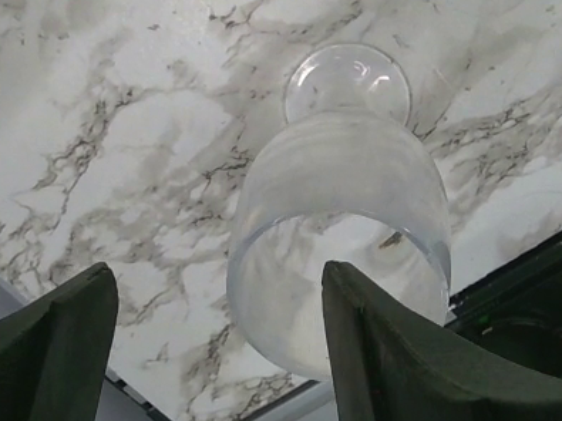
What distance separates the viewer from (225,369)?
40.5 cm

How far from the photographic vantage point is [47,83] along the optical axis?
0.32 metres

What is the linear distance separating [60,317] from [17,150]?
10.95 inches

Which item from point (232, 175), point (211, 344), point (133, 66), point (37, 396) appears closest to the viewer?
point (37, 396)

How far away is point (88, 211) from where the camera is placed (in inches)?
14.04

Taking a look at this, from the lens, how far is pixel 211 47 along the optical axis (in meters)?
0.30

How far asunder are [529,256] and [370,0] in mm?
175

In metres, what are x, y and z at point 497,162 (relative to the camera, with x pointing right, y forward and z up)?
(0.118, 0.312, 0.026)

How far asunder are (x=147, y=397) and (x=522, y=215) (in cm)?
29.9

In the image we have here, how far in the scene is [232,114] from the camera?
0.32 m

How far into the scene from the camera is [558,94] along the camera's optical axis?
0.957ft

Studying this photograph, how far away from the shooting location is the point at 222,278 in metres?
0.37

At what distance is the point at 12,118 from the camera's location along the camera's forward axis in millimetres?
332

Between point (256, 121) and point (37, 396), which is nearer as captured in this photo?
point (37, 396)

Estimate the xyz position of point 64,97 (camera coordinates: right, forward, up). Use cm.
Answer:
(-12.9, 32.2, 6.7)

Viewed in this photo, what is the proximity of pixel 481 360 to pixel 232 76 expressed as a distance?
0.813ft

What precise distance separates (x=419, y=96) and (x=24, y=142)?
0.779ft

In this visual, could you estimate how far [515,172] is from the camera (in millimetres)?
313

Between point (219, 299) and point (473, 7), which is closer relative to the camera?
point (473, 7)

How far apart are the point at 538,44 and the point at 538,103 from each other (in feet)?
0.10

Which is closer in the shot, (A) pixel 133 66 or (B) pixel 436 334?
(B) pixel 436 334

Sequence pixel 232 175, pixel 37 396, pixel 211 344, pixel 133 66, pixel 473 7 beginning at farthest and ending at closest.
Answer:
1. pixel 211 344
2. pixel 232 175
3. pixel 133 66
4. pixel 473 7
5. pixel 37 396

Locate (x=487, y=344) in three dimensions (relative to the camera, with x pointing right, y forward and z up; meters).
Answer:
(0.120, 0.333, -0.078)
